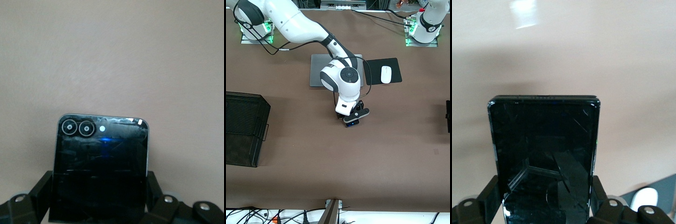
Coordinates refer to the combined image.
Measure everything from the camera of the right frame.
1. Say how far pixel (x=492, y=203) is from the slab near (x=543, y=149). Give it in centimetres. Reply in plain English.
A straight line from pixel (x=492, y=203) to the slab near (x=543, y=149) would be 5.7 cm long.
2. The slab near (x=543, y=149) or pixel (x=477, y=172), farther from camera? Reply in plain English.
Between the slab near (x=543, y=149) and pixel (x=477, y=172), the more distant from the lens is pixel (x=477, y=172).
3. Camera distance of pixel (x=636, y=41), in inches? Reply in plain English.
The camera is separated from pixel (x=636, y=41) by 11.3 in.
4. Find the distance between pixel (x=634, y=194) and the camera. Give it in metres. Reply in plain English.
Pixel (x=634, y=194) sits 0.457 m from the camera.
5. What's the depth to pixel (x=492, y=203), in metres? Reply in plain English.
Looking through the camera, pixel (x=492, y=203) is about 0.130 m away.
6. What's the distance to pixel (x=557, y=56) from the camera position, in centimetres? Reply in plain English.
Pixel (x=557, y=56) sits 25.9 cm from the camera.
